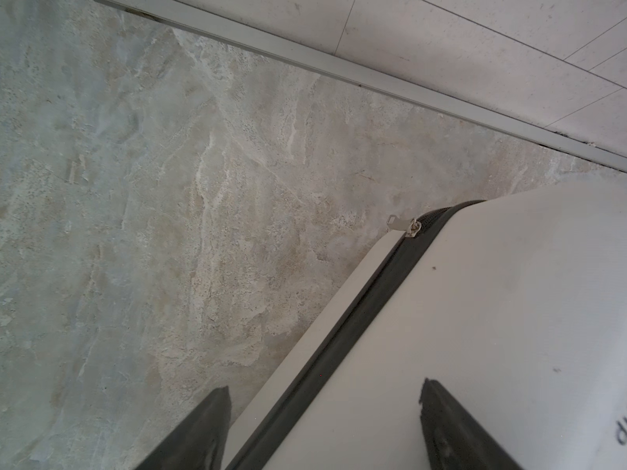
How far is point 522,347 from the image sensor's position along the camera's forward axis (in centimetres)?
9.9

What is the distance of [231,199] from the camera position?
271 mm

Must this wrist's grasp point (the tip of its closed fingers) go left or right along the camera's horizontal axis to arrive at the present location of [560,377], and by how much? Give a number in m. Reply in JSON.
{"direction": "right", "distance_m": 0.088}

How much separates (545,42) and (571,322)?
13.13 inches

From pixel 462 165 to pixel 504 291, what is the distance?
26.4 cm

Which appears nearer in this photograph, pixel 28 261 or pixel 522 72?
pixel 28 261

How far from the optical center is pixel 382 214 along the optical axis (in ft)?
1.003

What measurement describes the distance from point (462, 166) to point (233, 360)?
0.344 metres

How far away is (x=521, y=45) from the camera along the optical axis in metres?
0.297

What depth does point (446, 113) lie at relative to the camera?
0.335 m

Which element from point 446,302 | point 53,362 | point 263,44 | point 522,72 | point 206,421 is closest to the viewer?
point 206,421

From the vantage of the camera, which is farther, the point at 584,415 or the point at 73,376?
the point at 73,376

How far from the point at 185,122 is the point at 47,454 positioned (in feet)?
0.976

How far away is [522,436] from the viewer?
84mm

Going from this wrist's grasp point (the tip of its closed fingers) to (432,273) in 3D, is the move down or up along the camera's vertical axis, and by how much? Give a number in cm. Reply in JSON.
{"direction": "up", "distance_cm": 3.4}

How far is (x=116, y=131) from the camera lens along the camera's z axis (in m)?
0.254

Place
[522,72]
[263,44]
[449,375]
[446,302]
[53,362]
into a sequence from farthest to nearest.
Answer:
[522,72] → [263,44] → [53,362] → [446,302] → [449,375]

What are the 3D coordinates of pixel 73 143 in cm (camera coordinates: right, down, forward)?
(-21.0, -7.5, 24.6)

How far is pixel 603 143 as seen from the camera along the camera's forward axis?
406 millimetres

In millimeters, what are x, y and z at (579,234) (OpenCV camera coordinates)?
(124, 0, 117)

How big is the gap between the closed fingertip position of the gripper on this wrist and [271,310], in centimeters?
18.7

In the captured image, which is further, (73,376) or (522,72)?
(522,72)

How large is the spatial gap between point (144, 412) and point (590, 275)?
332mm

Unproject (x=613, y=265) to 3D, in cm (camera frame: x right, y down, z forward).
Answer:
(12.7, 1.2, 10.5)

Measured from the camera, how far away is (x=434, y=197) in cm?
32.3

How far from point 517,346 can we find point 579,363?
0.019 metres

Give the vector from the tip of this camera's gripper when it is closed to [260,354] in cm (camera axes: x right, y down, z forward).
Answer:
(-5.7, 5.9, 17.5)
